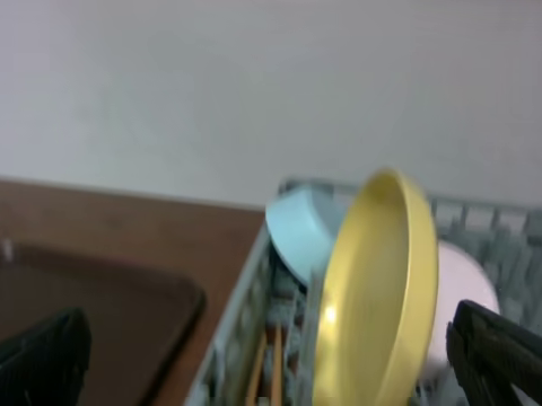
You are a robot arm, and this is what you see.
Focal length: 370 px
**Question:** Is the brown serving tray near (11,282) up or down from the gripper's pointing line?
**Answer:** You'd move down.

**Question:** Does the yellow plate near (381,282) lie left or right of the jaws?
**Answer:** The yellow plate near (381,282)? right.

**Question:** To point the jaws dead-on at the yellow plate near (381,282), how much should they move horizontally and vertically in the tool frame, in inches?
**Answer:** You'd move 3.6 inches to the right and 4.1 inches down.

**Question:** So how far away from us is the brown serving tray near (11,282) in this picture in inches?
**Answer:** 16.5 inches, roughly.

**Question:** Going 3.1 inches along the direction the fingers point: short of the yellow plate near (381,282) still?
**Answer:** Yes.

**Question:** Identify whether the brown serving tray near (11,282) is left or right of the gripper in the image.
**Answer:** Left, that's it.

